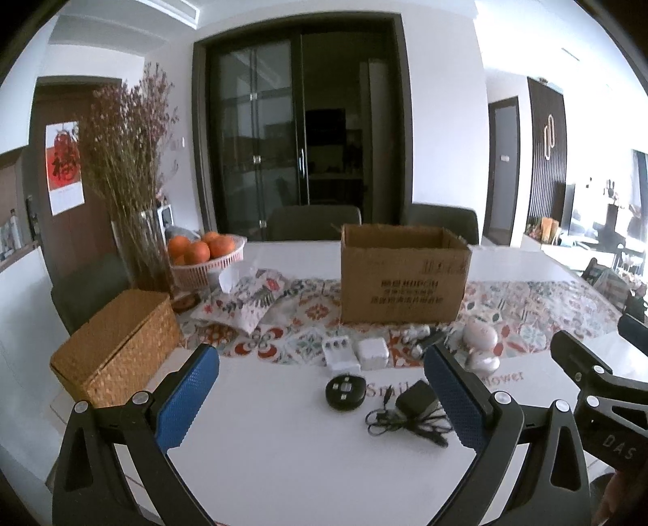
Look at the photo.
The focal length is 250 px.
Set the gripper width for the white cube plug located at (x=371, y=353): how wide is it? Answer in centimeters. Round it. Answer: 5 cm
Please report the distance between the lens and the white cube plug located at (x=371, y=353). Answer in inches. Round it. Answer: 14 in
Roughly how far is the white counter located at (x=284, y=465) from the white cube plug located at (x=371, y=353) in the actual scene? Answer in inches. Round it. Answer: 8 in
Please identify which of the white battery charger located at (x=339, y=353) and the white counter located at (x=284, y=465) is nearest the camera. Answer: the white counter
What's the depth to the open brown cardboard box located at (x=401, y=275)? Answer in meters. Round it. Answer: 0.40 m
